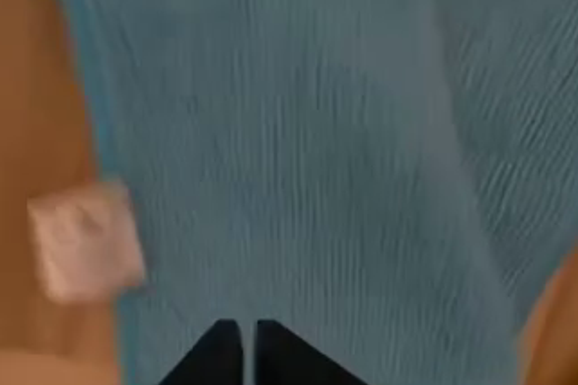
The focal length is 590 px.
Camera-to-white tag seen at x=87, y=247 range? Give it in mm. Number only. 127
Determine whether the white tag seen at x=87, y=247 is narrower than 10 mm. No.
